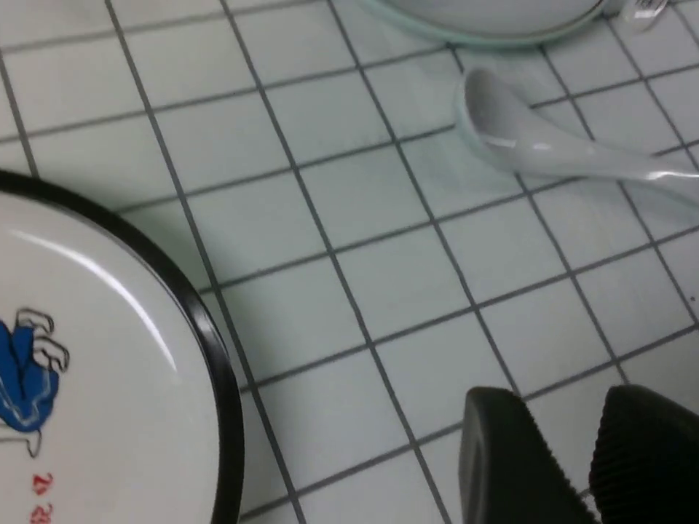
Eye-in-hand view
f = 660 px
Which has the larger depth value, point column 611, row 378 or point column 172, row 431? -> point column 611, row 378
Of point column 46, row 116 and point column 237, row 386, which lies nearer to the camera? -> point column 237, row 386
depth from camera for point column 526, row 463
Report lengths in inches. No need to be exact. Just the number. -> 4
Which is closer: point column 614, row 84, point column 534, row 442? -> point column 534, row 442
